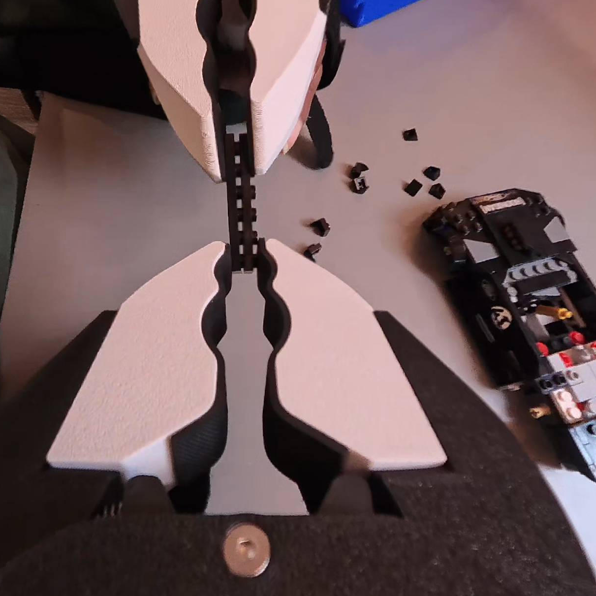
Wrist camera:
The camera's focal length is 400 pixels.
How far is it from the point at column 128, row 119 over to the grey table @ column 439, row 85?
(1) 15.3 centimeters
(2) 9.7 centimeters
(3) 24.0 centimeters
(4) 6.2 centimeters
3
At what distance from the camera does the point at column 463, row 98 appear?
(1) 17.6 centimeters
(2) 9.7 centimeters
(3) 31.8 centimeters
3
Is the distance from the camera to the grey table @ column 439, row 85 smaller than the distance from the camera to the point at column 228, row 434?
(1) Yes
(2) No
2
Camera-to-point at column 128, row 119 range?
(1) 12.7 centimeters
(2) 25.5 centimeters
2
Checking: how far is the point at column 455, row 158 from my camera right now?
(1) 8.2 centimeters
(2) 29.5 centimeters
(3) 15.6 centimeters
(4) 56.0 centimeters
2
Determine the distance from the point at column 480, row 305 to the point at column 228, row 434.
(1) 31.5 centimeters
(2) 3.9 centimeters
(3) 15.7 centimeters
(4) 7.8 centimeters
3
